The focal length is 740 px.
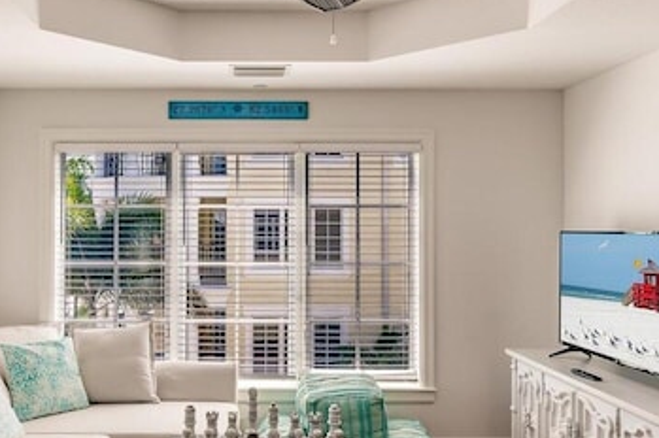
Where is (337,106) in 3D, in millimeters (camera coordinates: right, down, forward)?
(41, -752, 4976)

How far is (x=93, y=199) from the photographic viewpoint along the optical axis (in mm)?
4853

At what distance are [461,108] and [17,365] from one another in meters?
3.21

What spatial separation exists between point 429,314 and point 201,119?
6.54 feet

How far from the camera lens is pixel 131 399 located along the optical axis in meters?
4.21

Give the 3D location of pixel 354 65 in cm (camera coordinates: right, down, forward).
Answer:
(13, -88, 425)

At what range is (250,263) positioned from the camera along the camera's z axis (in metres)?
4.98

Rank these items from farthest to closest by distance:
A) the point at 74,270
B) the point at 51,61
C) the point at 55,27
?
the point at 74,270
the point at 51,61
the point at 55,27

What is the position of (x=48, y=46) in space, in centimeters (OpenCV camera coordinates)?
(-142, -87, 358)

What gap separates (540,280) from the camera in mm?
5113

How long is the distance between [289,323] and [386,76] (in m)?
1.75

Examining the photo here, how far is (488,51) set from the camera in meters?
3.99

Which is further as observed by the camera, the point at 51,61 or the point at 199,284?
the point at 199,284

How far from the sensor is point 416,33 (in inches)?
156

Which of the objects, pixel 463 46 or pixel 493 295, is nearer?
pixel 463 46

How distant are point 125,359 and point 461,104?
2727mm

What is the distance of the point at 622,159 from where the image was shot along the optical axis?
4382 mm

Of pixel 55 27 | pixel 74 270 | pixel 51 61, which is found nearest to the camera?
pixel 55 27

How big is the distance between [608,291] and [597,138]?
112 cm

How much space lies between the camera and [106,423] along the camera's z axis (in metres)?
3.78

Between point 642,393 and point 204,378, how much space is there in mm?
2348

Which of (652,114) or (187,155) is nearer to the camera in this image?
(652,114)

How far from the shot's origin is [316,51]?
4.16 m
